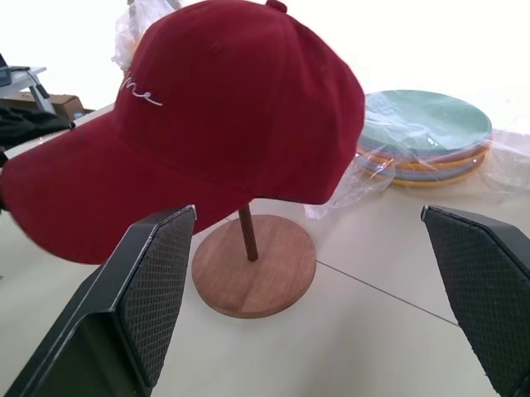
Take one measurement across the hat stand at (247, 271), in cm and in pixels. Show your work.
True size ≈ 14.4 cm
Opposite edges: (207, 304), (302, 228)
Size in pixels = sqrt((302 - 207)^2 + (304 - 228)^2) = 122 px
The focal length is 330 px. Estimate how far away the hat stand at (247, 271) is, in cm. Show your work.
Distance from the camera = focal length * true size / size in pixels = 330 * 14.4 / 122 = 39.0 cm
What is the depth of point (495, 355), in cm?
7.0
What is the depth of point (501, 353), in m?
0.068
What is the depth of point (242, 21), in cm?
18.6
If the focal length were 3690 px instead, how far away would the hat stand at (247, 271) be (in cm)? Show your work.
Distance from the camera = focal length * true size / size in pixels = 3690 * 14.4 / 122 = 435.5 cm
